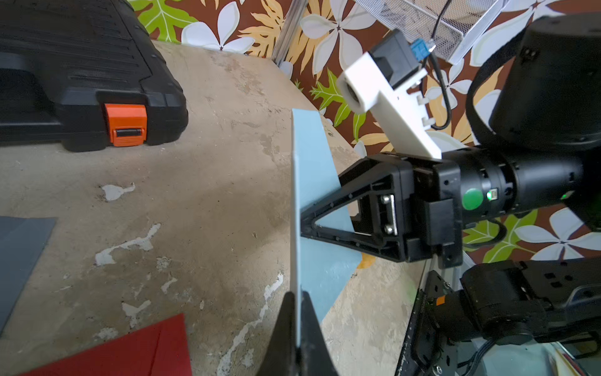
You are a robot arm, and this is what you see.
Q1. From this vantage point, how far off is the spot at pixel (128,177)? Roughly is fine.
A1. 10 inches

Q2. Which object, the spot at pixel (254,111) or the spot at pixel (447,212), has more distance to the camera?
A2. The spot at pixel (254,111)

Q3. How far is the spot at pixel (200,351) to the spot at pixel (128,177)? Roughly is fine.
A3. 8 inches

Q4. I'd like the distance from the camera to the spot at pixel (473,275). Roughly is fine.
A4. 12 inches

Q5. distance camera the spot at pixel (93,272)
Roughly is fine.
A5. 8 inches

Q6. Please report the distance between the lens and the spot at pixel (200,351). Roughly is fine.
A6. 8 inches

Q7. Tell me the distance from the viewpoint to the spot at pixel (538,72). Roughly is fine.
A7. 5 inches

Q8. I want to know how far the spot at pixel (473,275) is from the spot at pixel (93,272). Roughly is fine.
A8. 19 inches

